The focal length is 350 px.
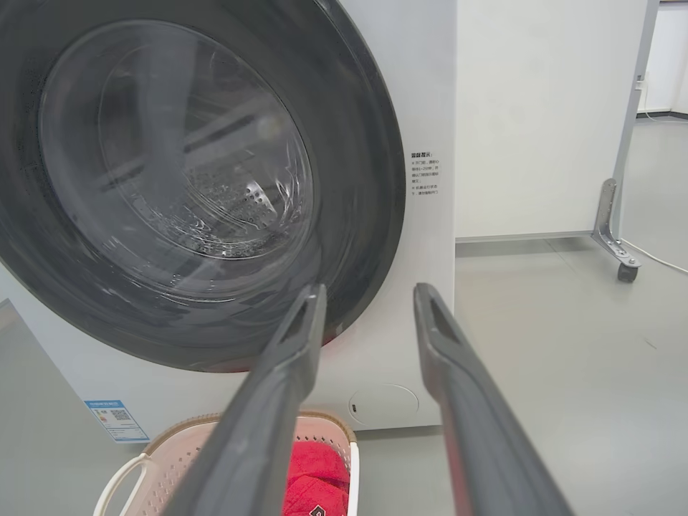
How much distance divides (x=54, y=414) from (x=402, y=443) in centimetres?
76.7

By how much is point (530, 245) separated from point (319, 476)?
1.04 meters

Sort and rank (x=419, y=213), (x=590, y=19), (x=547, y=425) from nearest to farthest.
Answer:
(x=419, y=213)
(x=547, y=425)
(x=590, y=19)

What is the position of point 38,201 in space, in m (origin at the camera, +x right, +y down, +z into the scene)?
(-0.351, -0.064, 0.438)

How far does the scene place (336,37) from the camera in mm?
317

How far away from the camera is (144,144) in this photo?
436 mm

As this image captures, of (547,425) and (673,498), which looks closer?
(673,498)

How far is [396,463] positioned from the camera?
549mm

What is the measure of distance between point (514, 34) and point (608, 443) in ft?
2.93

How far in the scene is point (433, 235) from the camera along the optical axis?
1.372 feet

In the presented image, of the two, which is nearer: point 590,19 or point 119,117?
point 119,117

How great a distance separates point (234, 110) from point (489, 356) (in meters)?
0.65

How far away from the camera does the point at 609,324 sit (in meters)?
0.74

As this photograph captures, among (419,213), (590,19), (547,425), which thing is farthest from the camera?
(590,19)

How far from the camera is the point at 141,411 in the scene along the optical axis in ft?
1.91

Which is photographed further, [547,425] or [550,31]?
[550,31]

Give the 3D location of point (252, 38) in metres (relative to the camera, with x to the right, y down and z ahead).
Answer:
(-0.079, -0.193, 0.333)

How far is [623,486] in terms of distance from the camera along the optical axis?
43.9cm

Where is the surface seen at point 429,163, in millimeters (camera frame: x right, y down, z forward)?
(93, -102, 382)

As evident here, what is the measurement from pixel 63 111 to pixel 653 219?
5.262ft

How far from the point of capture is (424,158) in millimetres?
380

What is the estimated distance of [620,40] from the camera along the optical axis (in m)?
0.80

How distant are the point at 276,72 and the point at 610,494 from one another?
68.3 centimetres
